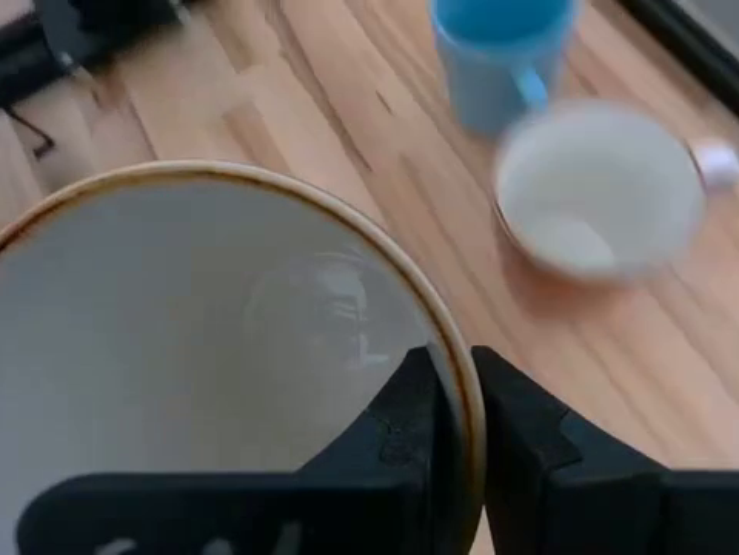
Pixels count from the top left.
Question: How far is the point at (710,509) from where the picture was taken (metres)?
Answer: 0.033 m

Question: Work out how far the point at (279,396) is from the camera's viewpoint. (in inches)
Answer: 4.9 in

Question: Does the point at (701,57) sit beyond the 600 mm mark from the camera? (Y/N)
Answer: N

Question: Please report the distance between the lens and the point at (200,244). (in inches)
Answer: 4.3 in

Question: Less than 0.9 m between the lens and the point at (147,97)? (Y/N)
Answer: Y

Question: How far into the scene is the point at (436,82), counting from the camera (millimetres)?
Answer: 402 mm

